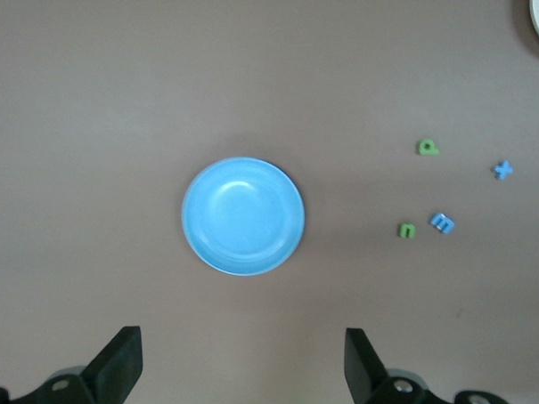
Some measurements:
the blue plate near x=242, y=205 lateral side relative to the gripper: left
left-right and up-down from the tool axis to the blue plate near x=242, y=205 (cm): 3 to the left and 5 up
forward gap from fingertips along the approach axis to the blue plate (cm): 43
